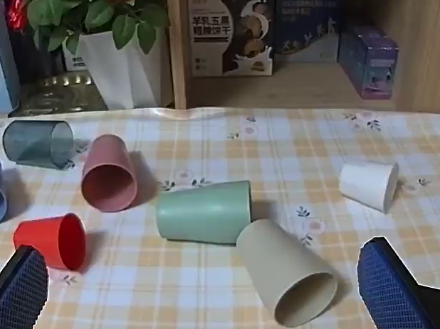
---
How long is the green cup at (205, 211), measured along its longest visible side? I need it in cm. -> 11 centimeters.
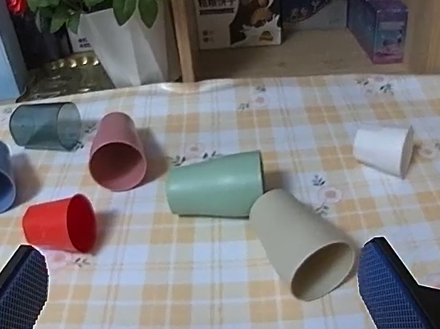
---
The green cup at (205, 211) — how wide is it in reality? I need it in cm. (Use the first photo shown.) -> 7 centimeters.
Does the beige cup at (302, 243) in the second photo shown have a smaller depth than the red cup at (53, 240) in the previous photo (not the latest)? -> Yes.
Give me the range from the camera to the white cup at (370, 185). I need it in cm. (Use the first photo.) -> 52 centimeters.
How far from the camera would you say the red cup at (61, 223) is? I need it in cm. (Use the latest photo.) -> 44 centimeters.
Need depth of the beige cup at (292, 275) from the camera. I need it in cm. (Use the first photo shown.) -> 38 centimeters.
